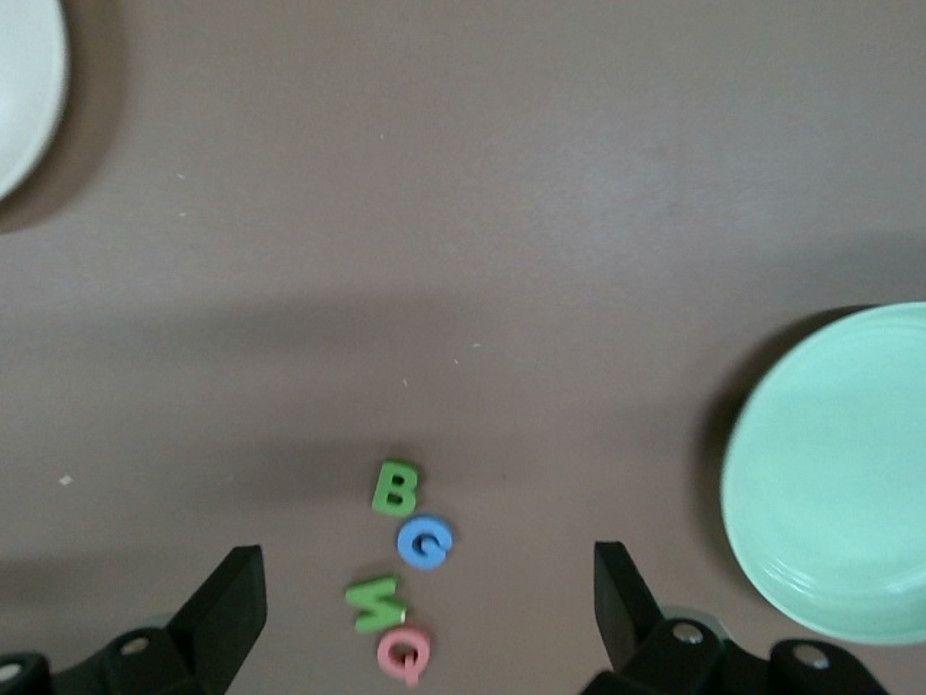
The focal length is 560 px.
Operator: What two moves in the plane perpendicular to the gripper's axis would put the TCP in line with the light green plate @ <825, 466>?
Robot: Move 22.7 centimetres to the right and 3.0 centimetres down.
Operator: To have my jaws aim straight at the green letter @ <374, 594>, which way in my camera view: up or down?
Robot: Nudge it down.
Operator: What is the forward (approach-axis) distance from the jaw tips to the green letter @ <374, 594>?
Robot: 16.4 centimetres from the fingertips.
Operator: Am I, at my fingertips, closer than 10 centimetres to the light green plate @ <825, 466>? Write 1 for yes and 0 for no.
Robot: 0
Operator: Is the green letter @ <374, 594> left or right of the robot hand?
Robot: Left, that's it.
